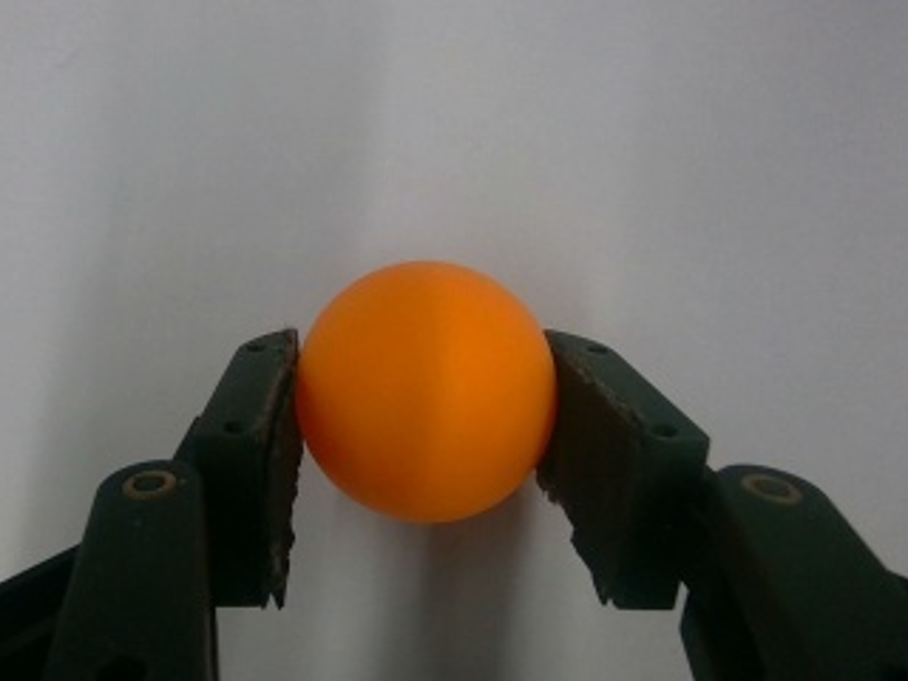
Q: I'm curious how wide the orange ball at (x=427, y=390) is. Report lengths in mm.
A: approximately 34 mm
